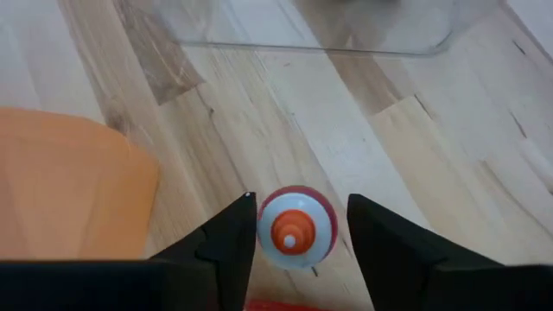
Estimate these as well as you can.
Seen from the camera, the point at (x=361, y=53) lies further off than the upright bottle at (x=295, y=226) by about 11.2 cm.
Ranking the point at (x=289, y=223) and the point at (x=157, y=27) by depth, the farther comes out as the point at (x=157, y=27).
Relative to the camera, the point at (x=327, y=262) sits at a depth of 18.9 cm.
Relative to the camera, the point at (x=248, y=47) sits at a depth of 22.1 cm.
In camera coordinates, the point at (x=382, y=105) has a depth of 20.3 cm.
